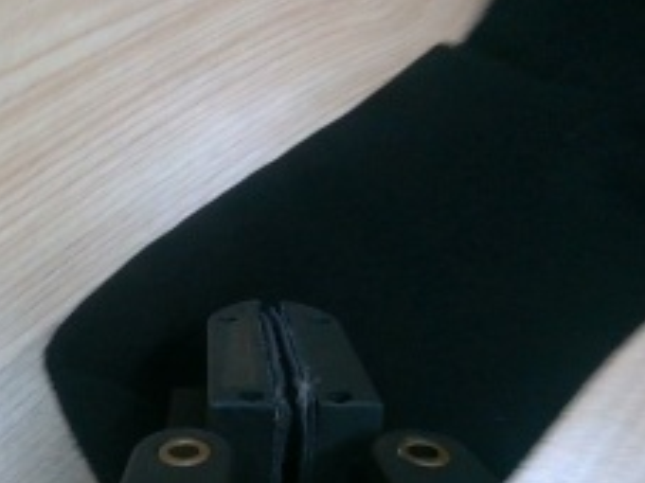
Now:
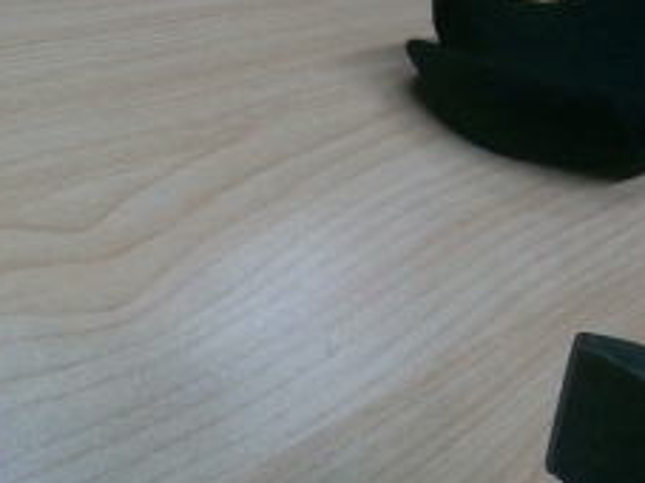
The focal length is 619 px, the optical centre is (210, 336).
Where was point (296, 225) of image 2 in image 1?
out of view
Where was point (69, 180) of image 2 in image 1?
out of view
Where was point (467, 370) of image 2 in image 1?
out of view
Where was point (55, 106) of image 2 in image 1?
out of view
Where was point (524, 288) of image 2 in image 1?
out of view
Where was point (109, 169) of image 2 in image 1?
out of view
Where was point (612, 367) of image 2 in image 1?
on the gripper
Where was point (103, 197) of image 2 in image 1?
out of view
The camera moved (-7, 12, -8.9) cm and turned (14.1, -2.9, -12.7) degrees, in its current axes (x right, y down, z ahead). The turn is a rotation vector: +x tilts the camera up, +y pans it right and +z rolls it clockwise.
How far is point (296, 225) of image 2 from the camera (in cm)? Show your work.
Match in image 1: out of view, so can't triangulate
Depth by eye ≈ 16.6 cm
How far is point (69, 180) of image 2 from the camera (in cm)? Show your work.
Match in image 1: out of view, so can't triangulate
Depth by eye ≈ 16.3 cm
